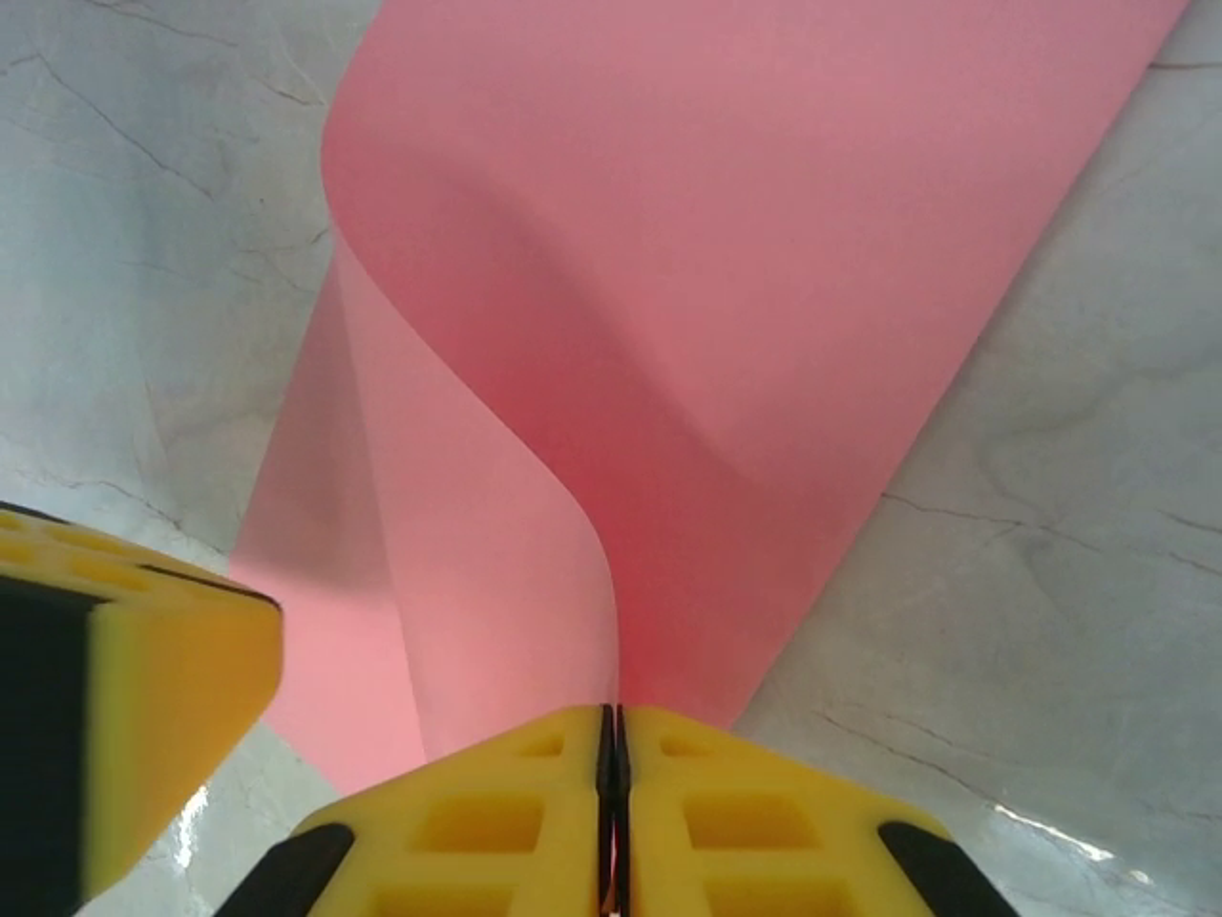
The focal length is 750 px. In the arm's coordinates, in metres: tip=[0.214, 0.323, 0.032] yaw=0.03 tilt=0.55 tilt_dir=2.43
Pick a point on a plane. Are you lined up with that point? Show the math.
Plane: at (764, 287)
Going straight down, the gripper lands at: (673, 681)
Offset right in the image ≈ 0.014 m
Offset up in the image ≈ 0.057 m
Image right, in the arm's axes = (cos(yaw), sin(yaw)) = (cos(0.03), sin(0.03)) = (1.000, 0.030)
Image up, in the arm's axes = (-sin(yaw), cos(yaw)) = (-0.030, 1.000)
Move = offset right × image right + offset up × image up = 0.014 × (1.000, 0.030) + 0.057 × (-0.030, 1.000) = (0.012, 0.057) m
New position = tip + move = (0.214, 0.323) + (0.012, 0.057) = (0.226, 0.380) m
Distance to move = √(0.012² + 0.057²) = 0.058 m
Lined up (within 0.02 m)? 0.058 ≥ 0.02, so no
